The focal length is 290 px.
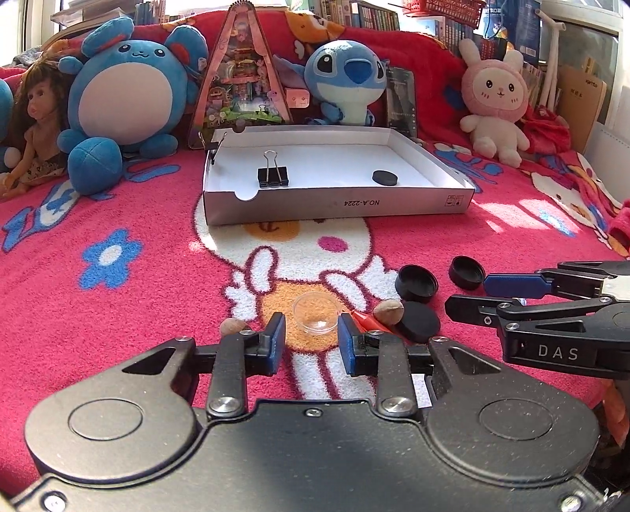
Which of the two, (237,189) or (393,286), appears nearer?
(393,286)

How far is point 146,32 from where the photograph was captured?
32.6 centimetres

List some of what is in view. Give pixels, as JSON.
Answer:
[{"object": "clear dish", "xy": [315, 315]}]

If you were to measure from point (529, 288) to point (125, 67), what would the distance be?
0.52 metres

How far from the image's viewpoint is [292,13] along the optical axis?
1.419 ft

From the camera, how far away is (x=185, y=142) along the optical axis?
445 millimetres

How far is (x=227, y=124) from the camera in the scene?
43.2 cm

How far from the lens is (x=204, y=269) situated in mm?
216

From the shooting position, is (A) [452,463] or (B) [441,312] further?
(B) [441,312]

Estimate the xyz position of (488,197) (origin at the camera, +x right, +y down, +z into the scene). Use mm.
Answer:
(259, -76, 377)

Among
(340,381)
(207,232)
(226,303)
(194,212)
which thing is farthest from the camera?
(194,212)

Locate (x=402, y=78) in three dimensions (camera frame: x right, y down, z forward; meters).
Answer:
(0.187, -0.357, 0.523)

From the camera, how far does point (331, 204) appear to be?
10.73 inches

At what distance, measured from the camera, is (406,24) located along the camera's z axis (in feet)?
1.77

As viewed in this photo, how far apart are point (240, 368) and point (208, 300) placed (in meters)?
0.13

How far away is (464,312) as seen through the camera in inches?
6.49

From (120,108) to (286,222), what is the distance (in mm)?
303

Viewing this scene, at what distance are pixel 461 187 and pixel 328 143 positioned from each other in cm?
22.9
